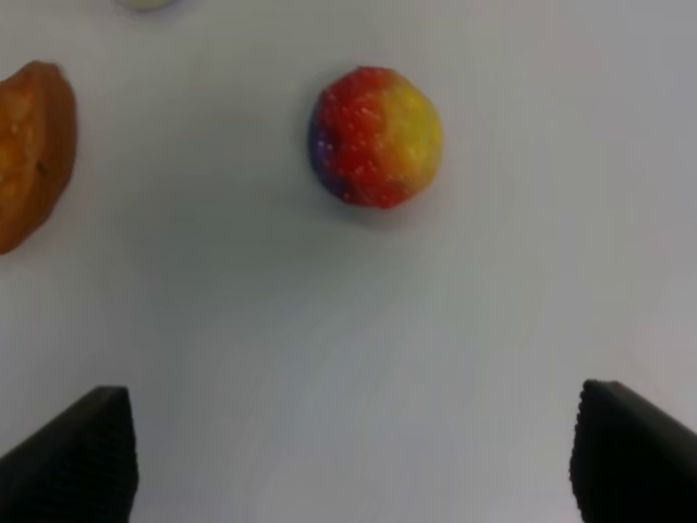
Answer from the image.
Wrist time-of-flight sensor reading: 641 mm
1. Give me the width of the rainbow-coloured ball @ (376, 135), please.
Roughly 6.7 centimeters.
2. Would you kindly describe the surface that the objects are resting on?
A plain, pale grey-white surface
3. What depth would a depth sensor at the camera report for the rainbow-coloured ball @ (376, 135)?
Depth: 30.6 centimeters.
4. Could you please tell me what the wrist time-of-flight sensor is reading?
The wrist time-of-flight sensor is reading 641 mm.
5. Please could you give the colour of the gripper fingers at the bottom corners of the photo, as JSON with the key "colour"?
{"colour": "black"}
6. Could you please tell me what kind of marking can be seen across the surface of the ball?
Small pale speckles over colour patches
